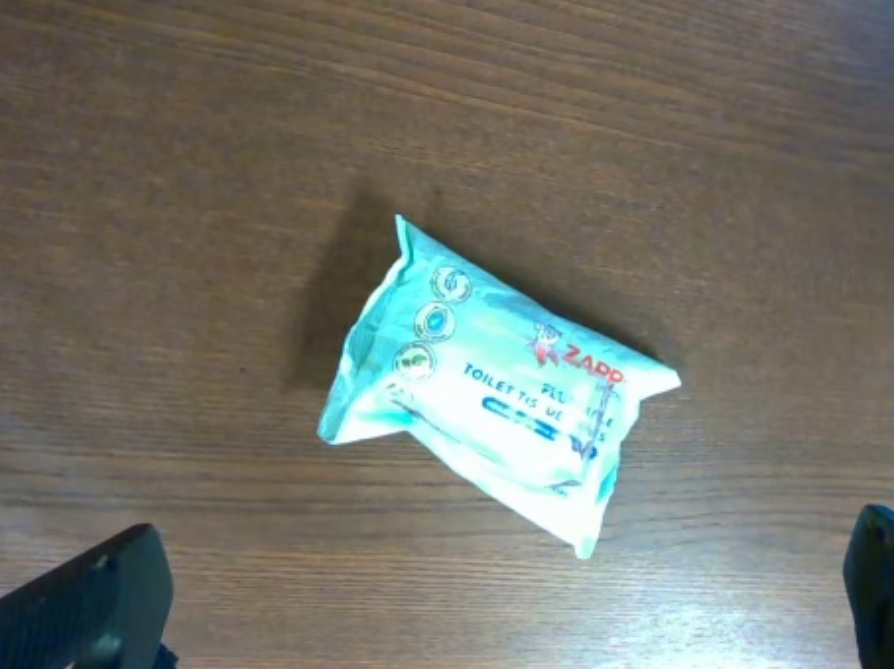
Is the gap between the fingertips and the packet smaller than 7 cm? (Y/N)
N
